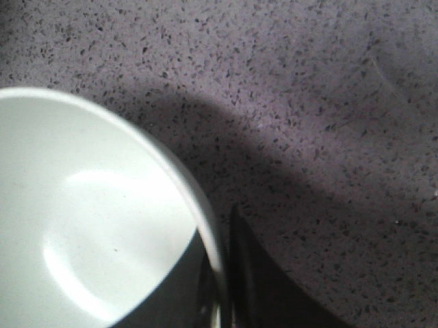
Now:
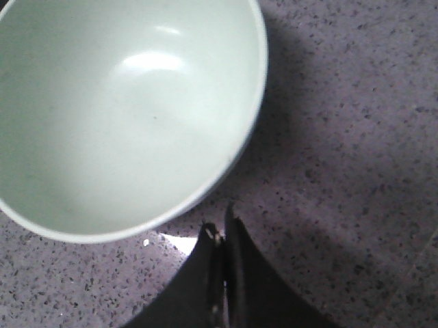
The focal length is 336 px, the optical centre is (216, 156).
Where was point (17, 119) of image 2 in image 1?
out of view
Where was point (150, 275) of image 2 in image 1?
out of view
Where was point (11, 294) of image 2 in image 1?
out of view
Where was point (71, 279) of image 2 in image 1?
out of view
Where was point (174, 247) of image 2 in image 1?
out of view
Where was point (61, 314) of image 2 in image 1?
out of view
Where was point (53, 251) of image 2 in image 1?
out of view
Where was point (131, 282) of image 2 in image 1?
out of view
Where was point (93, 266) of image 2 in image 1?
out of view
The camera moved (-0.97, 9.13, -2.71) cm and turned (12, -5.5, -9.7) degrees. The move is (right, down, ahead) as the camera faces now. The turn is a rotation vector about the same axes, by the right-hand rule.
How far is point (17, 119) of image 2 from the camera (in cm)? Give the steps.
Match in image 1: out of view, so can't triangulate
Depth ≈ 15.9 cm
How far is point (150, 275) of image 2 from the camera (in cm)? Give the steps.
Match in image 1: out of view, so can't triangulate
Depth ≈ 17.0 cm
